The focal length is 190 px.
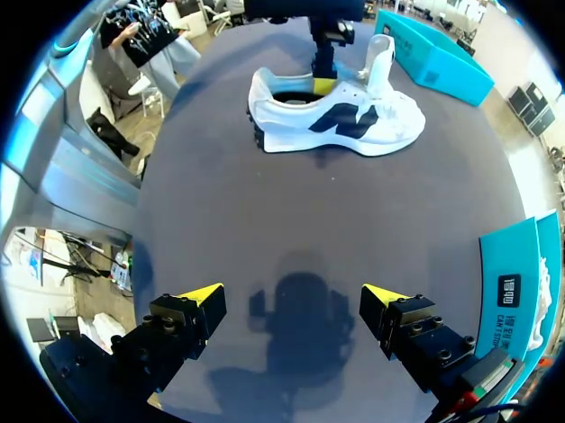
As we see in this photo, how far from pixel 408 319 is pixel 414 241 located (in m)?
0.214

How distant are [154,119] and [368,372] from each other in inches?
93.55

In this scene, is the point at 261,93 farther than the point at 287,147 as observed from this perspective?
No

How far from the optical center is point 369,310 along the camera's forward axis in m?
0.090

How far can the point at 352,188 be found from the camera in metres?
0.256

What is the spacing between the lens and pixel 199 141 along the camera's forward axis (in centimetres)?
31.6

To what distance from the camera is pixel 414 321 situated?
0.187 feet

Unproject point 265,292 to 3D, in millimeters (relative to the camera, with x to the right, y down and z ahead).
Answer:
(-23, 105, 228)

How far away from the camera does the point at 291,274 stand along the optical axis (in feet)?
0.758

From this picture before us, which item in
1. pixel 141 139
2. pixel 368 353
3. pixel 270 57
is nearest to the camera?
pixel 368 353

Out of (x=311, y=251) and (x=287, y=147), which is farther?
(x=287, y=147)

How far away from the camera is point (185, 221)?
27.0 centimetres

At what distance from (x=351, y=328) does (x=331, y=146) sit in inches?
10.60

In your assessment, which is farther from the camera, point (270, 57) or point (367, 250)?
point (270, 57)

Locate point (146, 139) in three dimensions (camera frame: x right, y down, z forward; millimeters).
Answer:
(-1386, -742, 1454)

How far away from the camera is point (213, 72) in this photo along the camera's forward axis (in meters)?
0.401

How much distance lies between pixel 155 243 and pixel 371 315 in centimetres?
32.1

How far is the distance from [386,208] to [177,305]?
0.266 metres

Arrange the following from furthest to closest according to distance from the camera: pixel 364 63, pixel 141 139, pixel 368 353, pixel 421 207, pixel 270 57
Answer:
pixel 141 139 → pixel 270 57 → pixel 364 63 → pixel 421 207 → pixel 368 353

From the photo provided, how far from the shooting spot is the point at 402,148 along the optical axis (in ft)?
0.879

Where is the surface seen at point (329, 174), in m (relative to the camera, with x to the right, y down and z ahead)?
(0.068, -0.055, 0.267)

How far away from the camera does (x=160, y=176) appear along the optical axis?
0.305 m

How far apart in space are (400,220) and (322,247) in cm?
12.3
